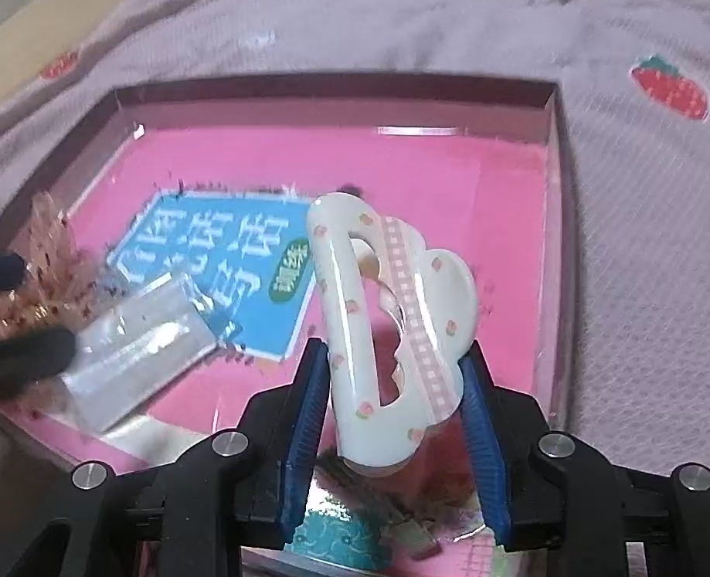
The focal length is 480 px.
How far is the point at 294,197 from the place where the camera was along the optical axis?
236 mm

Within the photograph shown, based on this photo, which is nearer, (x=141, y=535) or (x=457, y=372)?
(x=141, y=535)

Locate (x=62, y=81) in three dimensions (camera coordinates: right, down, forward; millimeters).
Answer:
(-310, -203, 390)

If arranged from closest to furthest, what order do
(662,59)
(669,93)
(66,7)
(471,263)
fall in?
(471,263) → (669,93) → (662,59) → (66,7)

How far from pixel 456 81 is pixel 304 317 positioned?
0.14 m

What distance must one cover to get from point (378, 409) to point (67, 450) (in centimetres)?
15.7

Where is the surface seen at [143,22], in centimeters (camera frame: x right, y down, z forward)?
(-24.1, -28.4, 42.5)

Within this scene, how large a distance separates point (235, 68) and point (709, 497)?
36.3 cm

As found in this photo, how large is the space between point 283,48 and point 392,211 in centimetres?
19.3

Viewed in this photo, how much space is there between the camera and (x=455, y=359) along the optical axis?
113mm

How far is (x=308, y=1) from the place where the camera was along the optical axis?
375mm

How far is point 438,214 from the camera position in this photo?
216 millimetres

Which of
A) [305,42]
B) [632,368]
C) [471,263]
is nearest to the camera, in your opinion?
[632,368]

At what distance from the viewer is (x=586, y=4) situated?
30.8cm

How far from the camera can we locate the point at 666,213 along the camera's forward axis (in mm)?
184

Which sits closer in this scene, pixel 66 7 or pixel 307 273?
pixel 307 273

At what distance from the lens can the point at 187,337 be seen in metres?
0.19

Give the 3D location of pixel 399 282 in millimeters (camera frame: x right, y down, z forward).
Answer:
(11, -2, 122)

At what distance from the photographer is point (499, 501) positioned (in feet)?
0.24

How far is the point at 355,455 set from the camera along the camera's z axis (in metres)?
0.10

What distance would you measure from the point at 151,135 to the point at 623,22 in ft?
1.23

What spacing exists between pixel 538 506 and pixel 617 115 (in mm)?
236

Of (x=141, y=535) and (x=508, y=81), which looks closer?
(x=141, y=535)
